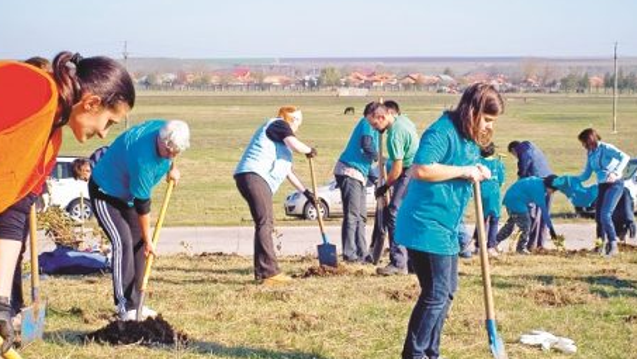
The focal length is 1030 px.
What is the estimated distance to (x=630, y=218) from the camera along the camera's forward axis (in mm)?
15443

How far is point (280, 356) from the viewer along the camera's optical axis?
23.5 feet

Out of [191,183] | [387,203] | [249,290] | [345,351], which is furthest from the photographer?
[191,183]

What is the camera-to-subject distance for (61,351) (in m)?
7.15

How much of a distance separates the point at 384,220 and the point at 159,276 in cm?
270

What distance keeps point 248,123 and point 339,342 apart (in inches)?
2298

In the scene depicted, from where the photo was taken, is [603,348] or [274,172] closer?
[603,348]

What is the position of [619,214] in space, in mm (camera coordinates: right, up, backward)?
(4558, -533, -15569)

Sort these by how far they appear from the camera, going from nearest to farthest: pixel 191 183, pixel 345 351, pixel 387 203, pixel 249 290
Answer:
pixel 345 351 → pixel 249 290 → pixel 387 203 → pixel 191 183

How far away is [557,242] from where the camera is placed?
14256 mm

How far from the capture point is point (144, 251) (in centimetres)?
800

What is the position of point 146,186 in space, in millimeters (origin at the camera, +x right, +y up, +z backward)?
(-1286, -53, -7701)

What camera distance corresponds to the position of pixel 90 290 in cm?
1001

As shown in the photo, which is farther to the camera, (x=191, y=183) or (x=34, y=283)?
(x=191, y=183)

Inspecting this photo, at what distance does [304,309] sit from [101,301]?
1896 millimetres

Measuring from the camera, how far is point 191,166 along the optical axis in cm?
3549

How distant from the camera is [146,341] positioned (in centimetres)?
749

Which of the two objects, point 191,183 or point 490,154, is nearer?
point 490,154

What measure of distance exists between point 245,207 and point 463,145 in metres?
17.0

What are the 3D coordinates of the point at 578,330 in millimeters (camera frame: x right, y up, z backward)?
(2067, -1196, -8136)

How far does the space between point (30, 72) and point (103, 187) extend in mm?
3954

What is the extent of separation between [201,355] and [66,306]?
7.80 ft

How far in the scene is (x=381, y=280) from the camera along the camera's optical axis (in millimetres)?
10567
